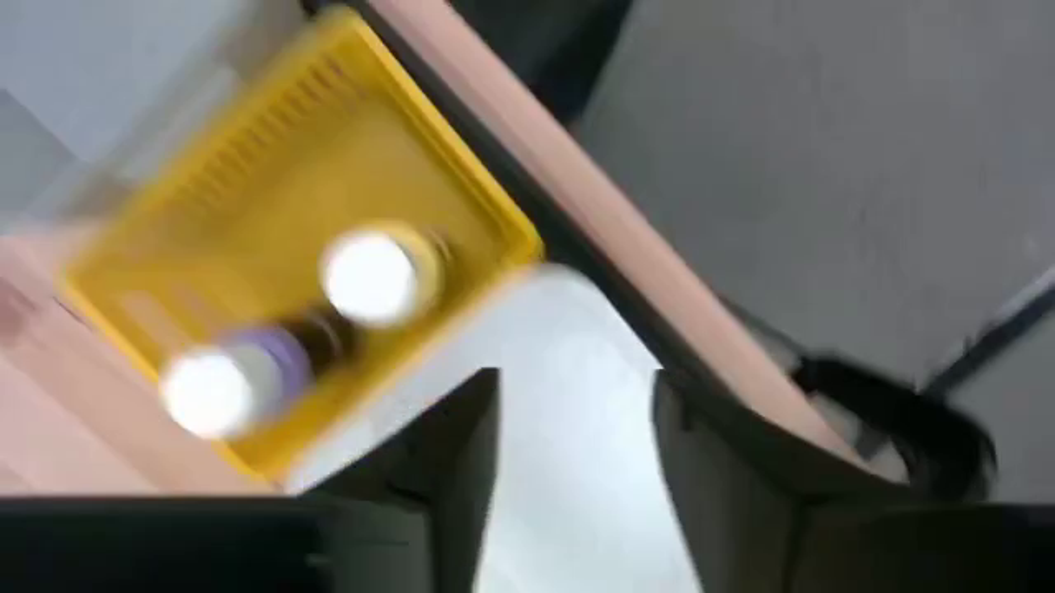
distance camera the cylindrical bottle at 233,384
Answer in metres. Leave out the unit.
0.163
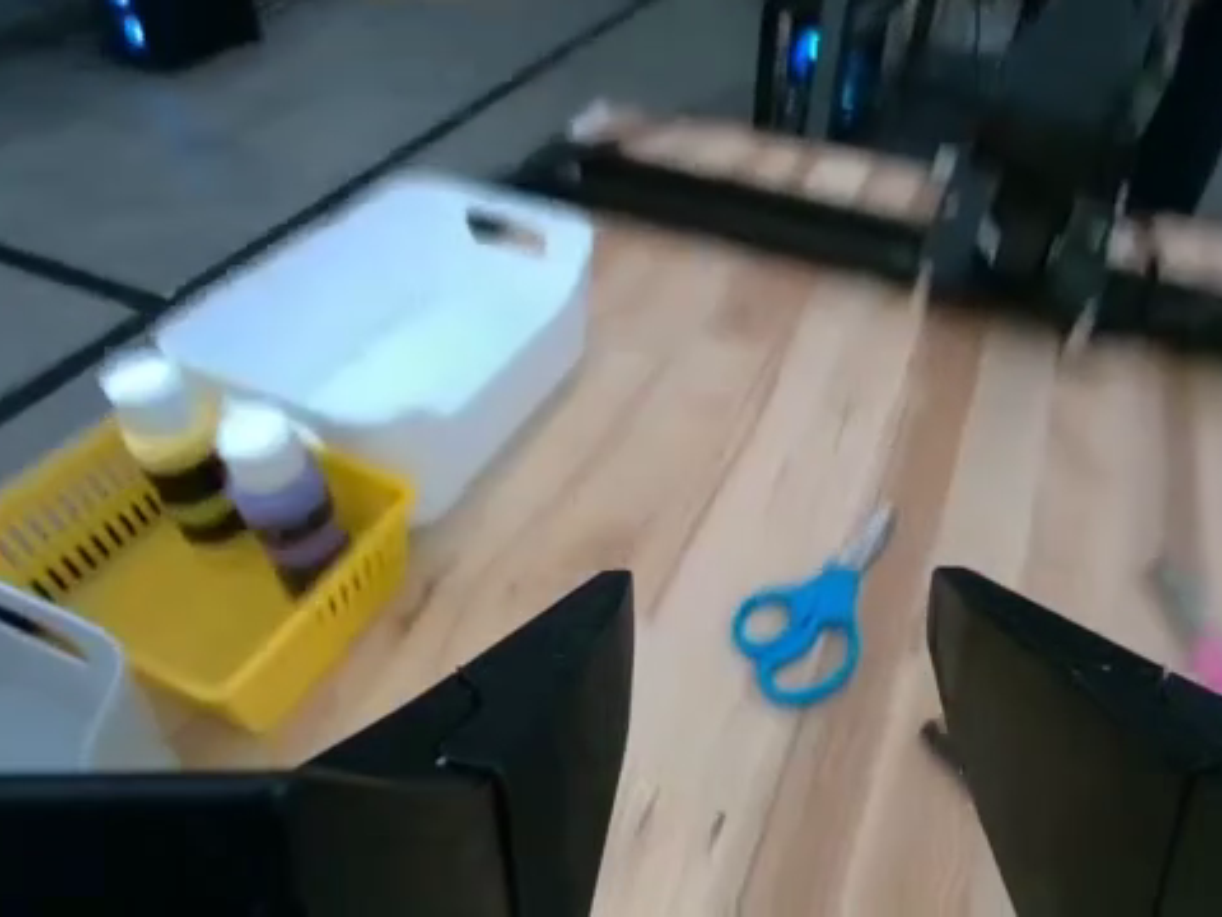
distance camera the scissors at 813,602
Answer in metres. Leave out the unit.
0.380
